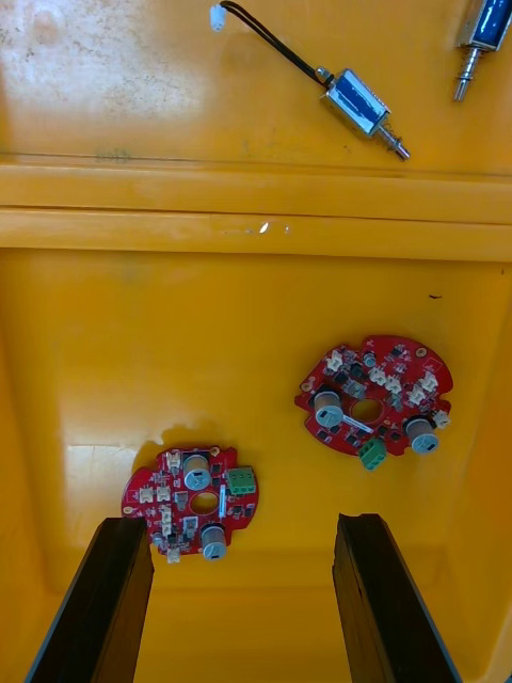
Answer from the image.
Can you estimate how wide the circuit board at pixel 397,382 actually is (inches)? about 3.4 in
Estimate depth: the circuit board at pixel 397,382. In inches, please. about 9.7 in
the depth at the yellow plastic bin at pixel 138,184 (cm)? about 15.7 cm
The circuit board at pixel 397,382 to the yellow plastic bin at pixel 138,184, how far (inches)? about 7.0 in
